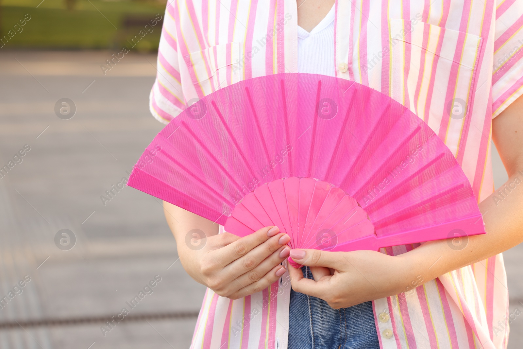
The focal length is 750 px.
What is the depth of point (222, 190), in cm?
95.3
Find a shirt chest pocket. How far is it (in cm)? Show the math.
Position in the image: (433, 69)
Edge pixels: (409, 20), (459, 127)
Span in pixels = √((459 - 409)² + (127 - 20)²) = 118 px
Physical span ≈ 14.4 cm
Depth = focal length × physical span / span in pixels = 750 × 14.4 / 118 = 91.5 cm
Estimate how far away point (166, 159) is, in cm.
95.4
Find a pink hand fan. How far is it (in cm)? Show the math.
Position in the image: (311, 165)
Edge pixels: (151, 144), (473, 193)
Span in pixels = √((473 - 151)² + (193 - 144)²) = 326 px
Physical span ≈ 40.6 cm
Depth = focal length × physical span / span in pixels = 750 × 40.6 / 326 = 93.4 cm
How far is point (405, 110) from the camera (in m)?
0.894
